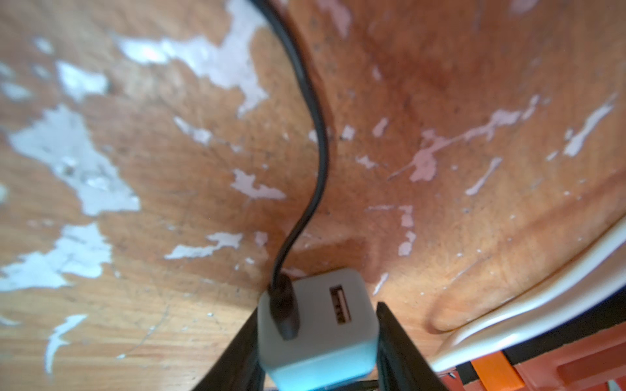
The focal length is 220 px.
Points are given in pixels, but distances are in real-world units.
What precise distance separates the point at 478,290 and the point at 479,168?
0.117 meters

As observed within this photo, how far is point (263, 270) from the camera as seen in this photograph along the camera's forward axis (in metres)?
0.078

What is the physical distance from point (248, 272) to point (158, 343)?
59 mm

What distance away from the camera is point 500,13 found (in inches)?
1.69

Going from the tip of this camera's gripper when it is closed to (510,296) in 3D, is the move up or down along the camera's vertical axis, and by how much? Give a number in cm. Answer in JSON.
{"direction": "down", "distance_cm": 3.1}

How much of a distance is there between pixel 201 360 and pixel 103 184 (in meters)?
0.113

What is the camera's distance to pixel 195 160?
4.7 cm

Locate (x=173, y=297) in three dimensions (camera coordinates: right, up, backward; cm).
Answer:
(-5.0, -3.6, -7.7)

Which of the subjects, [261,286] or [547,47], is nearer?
[547,47]

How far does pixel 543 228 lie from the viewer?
109 mm

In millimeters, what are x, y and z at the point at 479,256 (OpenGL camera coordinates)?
(84, -33, -114)

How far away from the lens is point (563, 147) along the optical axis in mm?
73

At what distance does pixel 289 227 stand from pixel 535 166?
0.087 metres

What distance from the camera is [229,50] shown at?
3.7cm

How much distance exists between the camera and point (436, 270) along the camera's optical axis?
112mm

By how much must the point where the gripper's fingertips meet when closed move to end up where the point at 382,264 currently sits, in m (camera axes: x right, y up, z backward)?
(0.029, 0.020, 0.000)

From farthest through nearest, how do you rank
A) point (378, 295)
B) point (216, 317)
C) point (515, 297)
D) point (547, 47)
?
point (515, 297) > point (378, 295) > point (216, 317) > point (547, 47)

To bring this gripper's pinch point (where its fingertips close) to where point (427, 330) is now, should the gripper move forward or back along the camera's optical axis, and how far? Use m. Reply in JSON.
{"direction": "forward", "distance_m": 0.090}

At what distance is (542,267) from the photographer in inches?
5.81

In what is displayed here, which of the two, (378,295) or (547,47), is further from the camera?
(378,295)

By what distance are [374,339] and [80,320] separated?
98 mm

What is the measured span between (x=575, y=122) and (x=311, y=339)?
0.105 m

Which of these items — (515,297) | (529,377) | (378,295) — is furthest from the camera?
(529,377)

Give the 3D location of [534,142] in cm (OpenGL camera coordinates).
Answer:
(6.8, 1.4, -6.8)

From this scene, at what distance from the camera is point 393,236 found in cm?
8.3

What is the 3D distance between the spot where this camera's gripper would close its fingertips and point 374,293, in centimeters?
3.4

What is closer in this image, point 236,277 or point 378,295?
point 236,277
